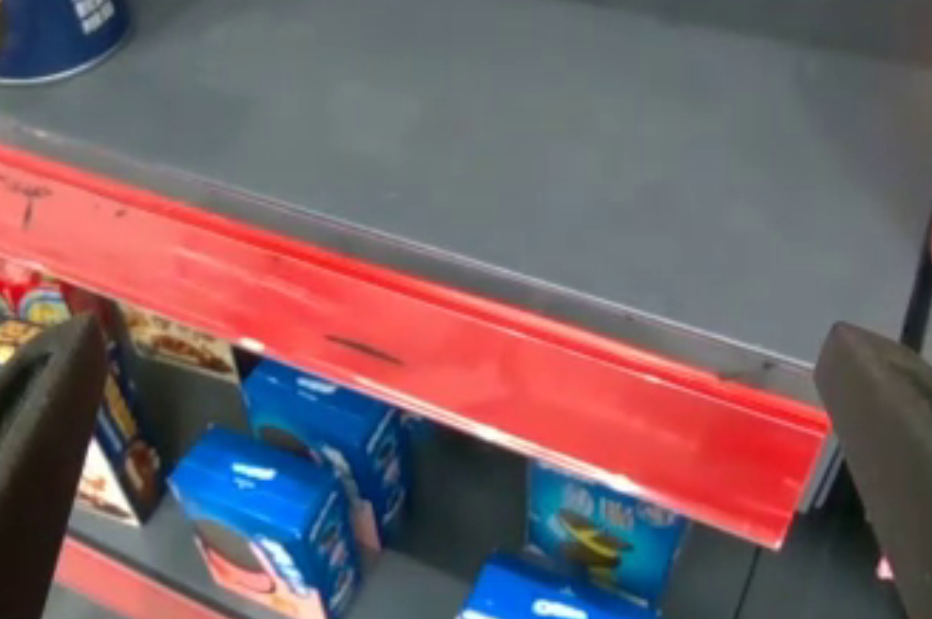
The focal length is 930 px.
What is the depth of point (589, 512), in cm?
58.5
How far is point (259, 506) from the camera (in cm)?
56.4
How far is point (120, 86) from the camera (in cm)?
33.3
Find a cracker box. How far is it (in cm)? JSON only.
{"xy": [265, 504], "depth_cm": 56.5}
